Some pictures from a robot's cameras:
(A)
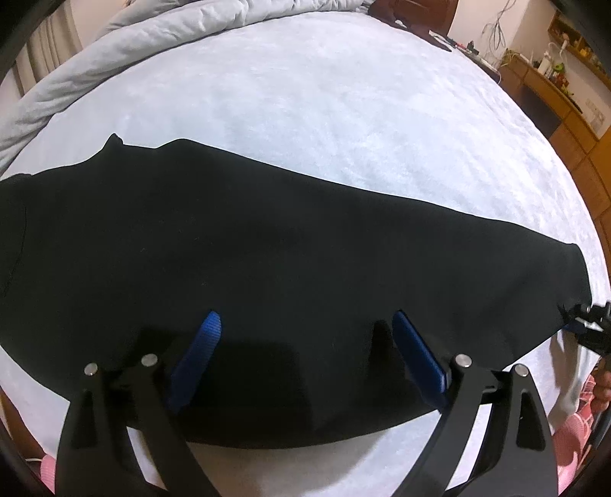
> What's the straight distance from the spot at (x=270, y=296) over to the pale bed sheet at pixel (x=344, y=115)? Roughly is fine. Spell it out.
twenty-five centimetres
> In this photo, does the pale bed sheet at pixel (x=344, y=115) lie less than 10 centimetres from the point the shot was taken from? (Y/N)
N
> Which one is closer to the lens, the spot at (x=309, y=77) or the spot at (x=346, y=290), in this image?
the spot at (x=346, y=290)
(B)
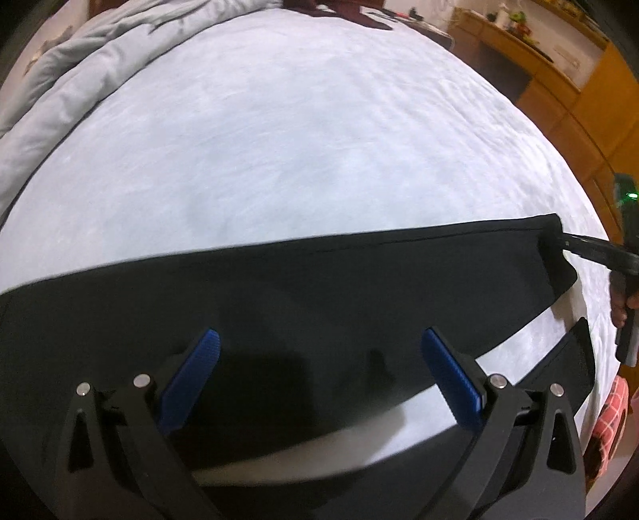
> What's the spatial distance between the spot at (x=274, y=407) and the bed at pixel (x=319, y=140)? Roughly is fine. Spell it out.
twenty-seven centimetres
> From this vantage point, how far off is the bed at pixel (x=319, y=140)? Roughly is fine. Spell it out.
twenty-six centimetres
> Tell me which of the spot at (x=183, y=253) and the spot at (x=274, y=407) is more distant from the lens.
the spot at (x=183, y=253)
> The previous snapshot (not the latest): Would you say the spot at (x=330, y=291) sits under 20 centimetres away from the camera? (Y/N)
Y
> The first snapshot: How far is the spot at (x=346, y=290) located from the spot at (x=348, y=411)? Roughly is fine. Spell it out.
eight centimetres
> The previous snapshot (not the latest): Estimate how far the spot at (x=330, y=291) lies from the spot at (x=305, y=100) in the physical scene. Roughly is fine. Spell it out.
twenty-six centimetres
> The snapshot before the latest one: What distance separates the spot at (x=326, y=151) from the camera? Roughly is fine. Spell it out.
twenty-two centimetres
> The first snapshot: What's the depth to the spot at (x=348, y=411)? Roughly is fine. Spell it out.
eleven centimetres
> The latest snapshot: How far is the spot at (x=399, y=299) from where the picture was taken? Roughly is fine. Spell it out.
eighteen centimetres
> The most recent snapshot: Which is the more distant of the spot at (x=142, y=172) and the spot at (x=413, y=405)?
the spot at (x=142, y=172)
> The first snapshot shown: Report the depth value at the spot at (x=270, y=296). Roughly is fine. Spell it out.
fourteen centimetres
